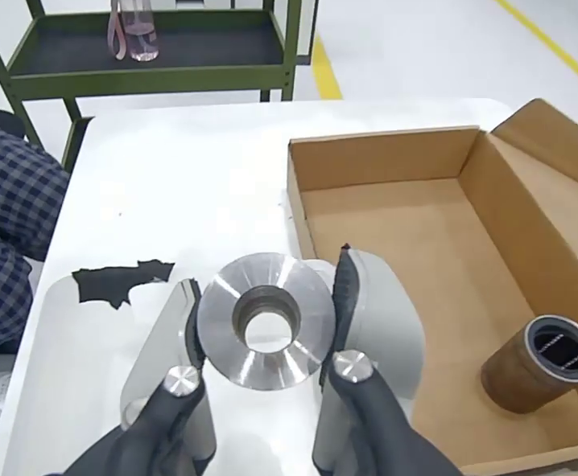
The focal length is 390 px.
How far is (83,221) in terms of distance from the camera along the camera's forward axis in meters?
0.42

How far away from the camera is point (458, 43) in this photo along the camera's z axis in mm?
2235

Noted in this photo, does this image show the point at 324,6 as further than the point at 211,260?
Yes

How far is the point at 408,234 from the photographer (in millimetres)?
410

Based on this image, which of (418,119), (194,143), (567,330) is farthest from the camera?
(418,119)

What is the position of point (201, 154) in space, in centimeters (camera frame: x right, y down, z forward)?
(-11.2, -10.2, 49.2)

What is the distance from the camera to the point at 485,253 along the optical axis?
1.296ft

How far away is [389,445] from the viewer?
0.230 feet

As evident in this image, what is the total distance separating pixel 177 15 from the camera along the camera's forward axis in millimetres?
1095

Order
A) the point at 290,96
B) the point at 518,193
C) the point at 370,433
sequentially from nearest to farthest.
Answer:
the point at 370,433 < the point at 518,193 < the point at 290,96

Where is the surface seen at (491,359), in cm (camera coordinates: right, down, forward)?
(16.2, 9.8, 30.1)

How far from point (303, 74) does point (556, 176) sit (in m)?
1.63

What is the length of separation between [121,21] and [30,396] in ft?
3.33

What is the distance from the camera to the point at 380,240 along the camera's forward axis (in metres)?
0.40

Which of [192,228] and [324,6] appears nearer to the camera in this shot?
[192,228]

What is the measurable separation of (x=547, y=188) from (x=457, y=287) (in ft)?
0.48

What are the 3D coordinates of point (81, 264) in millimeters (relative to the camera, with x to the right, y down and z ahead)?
(-211, 27, 380)

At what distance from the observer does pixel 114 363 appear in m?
0.31

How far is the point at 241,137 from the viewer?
1.692 feet

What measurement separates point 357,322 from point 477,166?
396mm

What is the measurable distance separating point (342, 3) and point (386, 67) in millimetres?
808

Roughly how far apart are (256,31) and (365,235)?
0.92 meters

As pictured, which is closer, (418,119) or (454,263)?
(454,263)
